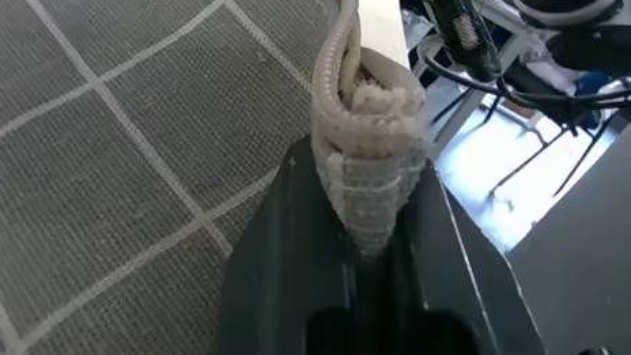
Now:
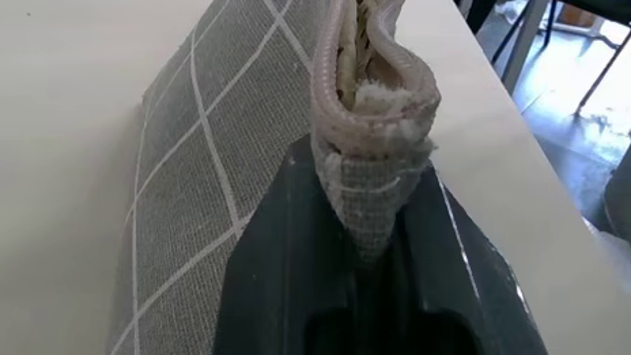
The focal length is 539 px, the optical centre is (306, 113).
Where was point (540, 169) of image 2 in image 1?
hidden
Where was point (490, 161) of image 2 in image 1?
hidden
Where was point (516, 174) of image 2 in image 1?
hidden
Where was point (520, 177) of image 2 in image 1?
hidden
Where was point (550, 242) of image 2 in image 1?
hidden
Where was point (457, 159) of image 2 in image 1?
hidden
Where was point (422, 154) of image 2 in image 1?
on the gripper
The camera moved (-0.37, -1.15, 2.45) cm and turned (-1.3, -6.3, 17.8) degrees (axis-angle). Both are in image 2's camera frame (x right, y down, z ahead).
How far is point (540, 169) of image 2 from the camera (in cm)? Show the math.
Match in image 1: hidden, so can't triangulate
Estimated depth ≈ 29.7 cm
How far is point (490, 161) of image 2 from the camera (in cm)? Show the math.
Match in image 1: hidden, so can't triangulate
Estimated depth ≈ 29.7 cm
